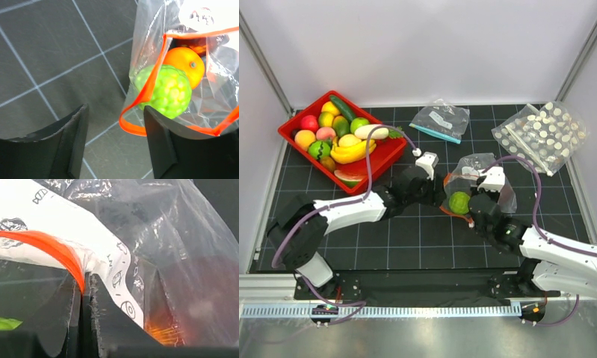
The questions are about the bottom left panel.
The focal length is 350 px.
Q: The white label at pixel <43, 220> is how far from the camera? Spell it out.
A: Sixteen centimetres.
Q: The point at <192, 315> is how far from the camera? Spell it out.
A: Twenty-nine centimetres.
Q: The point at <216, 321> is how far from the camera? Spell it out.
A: Thirty centimetres.
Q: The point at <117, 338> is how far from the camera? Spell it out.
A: Eight centimetres.
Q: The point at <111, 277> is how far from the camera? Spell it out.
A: Sixteen centimetres.
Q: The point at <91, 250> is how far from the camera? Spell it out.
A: Sixteen centimetres.
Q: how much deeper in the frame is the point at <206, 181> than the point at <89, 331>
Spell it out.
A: Twenty-nine centimetres.
